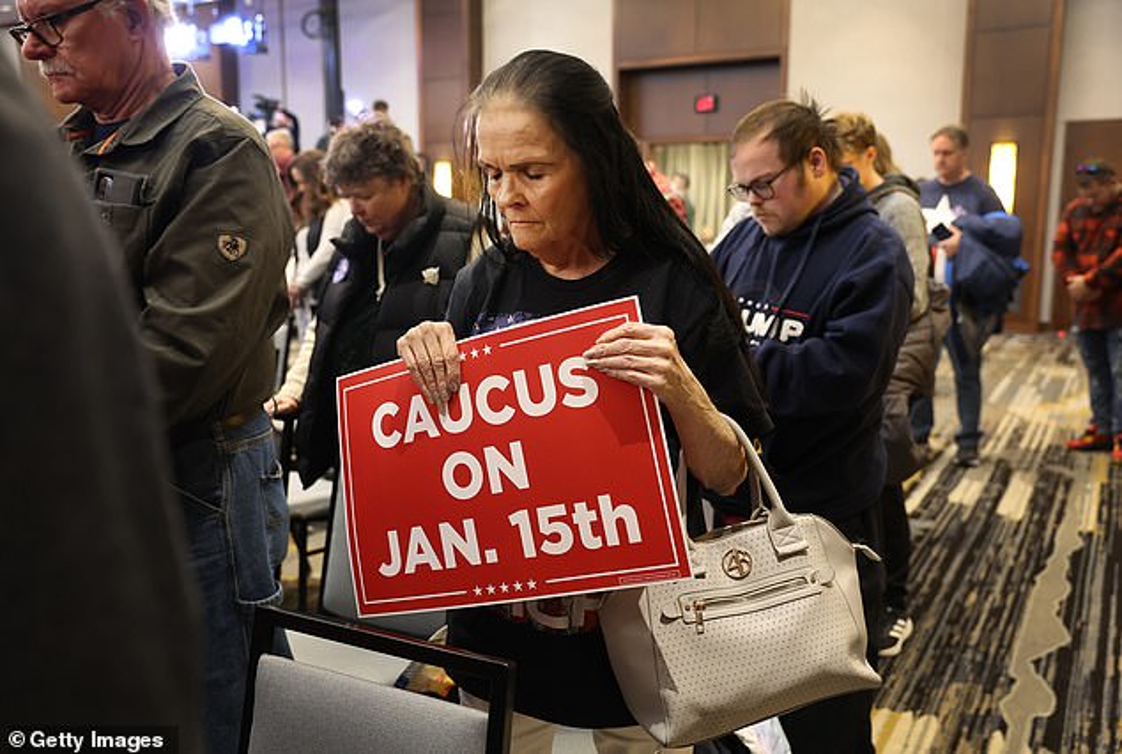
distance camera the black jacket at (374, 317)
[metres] about 3.281 metres
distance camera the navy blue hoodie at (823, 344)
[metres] about 2.609 metres
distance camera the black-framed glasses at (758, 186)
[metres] about 2.678 metres
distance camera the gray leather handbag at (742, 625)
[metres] about 2.005 metres
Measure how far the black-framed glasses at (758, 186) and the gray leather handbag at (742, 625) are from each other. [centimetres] about 96.7 centimetres
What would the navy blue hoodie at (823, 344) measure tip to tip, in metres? about 0.620 metres
